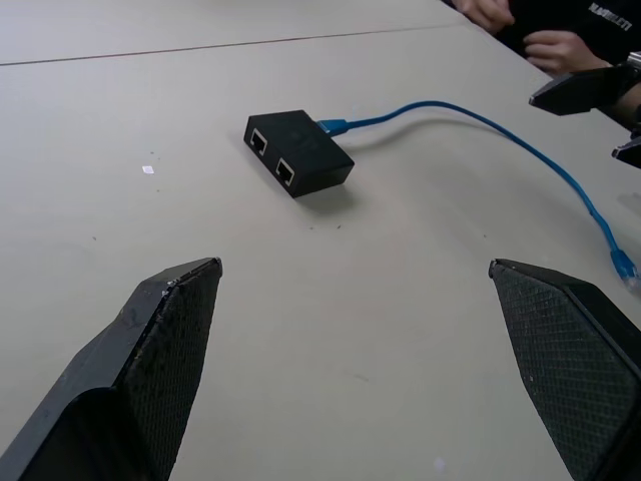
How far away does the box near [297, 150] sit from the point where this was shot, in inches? 9.3in
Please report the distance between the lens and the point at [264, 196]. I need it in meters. 0.227m
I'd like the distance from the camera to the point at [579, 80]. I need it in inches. 10.5in
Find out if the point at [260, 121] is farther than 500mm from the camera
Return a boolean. false
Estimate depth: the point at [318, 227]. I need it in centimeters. 22.6cm
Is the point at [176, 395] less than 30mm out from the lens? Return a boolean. false
